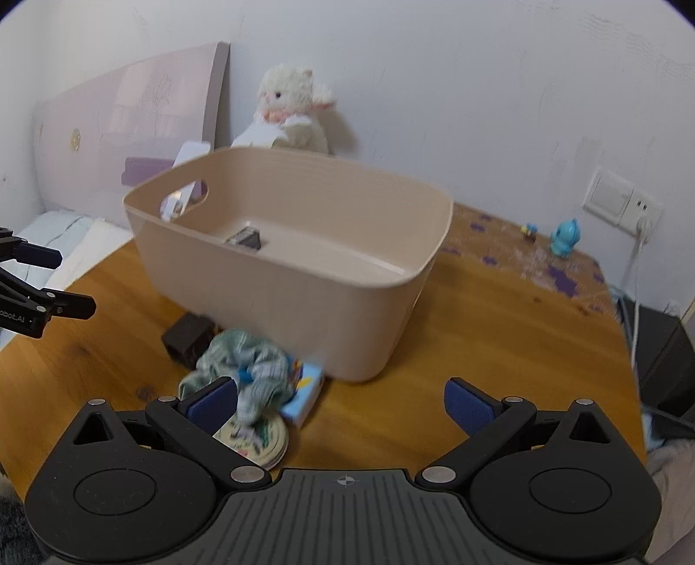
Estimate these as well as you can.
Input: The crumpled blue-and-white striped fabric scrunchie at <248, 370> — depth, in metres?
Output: 0.229 m
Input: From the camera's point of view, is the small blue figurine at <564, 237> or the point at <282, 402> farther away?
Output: the small blue figurine at <564, 237>
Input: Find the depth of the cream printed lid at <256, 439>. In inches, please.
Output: 8.2 in
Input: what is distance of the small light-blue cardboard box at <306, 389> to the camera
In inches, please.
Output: 9.5 in
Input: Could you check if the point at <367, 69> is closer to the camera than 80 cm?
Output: yep
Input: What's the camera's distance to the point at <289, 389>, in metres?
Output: 0.232 m
